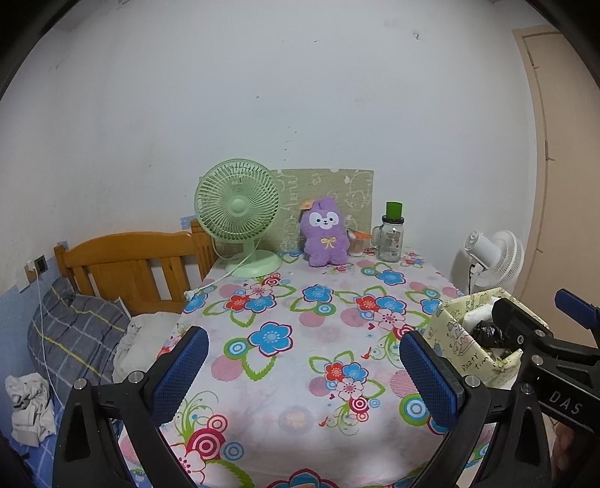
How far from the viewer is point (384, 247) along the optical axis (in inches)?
27.53

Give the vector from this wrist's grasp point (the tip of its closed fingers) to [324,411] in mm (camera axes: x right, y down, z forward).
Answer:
(30, 169, 137)

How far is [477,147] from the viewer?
68.3 centimetres

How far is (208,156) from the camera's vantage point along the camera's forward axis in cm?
66.2

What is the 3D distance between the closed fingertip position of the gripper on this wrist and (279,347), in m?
0.286

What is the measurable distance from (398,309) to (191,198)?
0.719m

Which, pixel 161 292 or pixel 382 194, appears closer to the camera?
pixel 382 194

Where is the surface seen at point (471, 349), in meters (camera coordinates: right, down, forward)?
(0.225, 0.116, 0.231)

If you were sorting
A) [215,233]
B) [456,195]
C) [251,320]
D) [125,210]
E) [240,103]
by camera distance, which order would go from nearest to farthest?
[251,320]
[215,233]
[240,103]
[125,210]
[456,195]

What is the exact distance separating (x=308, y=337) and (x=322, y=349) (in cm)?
4.1

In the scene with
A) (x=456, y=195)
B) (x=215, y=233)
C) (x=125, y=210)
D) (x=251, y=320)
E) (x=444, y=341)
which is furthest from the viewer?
(x=456, y=195)

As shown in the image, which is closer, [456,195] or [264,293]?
[264,293]

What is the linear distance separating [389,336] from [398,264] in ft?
1.150

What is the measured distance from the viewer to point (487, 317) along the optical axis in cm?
29.1

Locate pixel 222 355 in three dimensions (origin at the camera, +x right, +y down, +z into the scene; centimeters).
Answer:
(-14.0, 16.4, 36.7)

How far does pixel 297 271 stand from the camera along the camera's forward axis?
66.6cm

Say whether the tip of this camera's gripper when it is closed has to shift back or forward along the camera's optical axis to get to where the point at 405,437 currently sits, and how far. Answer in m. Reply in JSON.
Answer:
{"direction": "forward", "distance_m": 0.081}

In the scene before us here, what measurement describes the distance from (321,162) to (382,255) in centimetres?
36.1

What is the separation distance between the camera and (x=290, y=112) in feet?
2.066

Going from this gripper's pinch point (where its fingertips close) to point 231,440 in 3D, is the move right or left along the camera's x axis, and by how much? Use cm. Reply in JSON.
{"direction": "left", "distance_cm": 9.1}

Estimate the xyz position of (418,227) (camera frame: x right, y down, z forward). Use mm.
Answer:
(455, -136, 820)

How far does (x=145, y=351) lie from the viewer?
0.444 m

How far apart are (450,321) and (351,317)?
0.218 m

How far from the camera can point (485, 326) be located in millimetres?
281

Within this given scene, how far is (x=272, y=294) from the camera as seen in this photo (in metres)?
0.558

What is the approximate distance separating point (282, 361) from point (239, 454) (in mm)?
178
